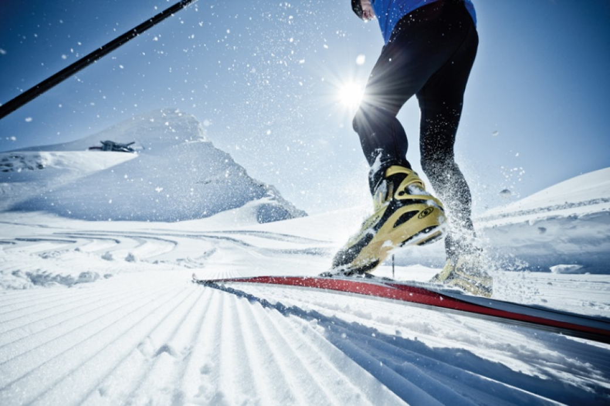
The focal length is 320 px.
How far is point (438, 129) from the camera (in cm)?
80.5
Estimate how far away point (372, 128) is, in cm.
65.9
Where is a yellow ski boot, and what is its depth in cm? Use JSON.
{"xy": [393, 222], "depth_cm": 59.5}
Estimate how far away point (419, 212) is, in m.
0.579
